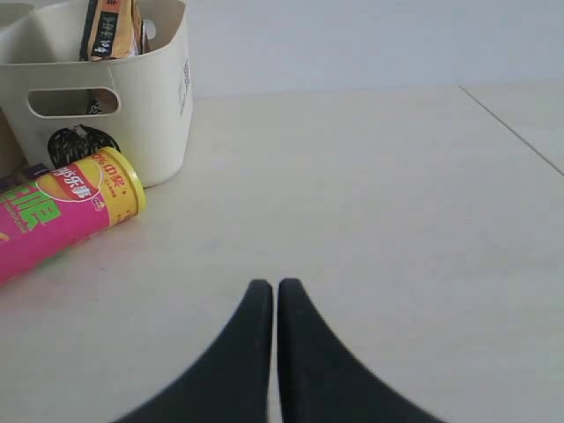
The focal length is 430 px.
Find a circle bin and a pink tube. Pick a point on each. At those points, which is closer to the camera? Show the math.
Circle bin: pixel (168, 106), depth ≈ 43.7 cm
Pink tube: pixel (62, 216), depth ≈ 35.5 cm
Compare the depths: 35.5 < 43.7
Answer: pink tube
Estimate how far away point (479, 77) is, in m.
0.68
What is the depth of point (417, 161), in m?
0.50
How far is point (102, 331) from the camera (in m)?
0.32
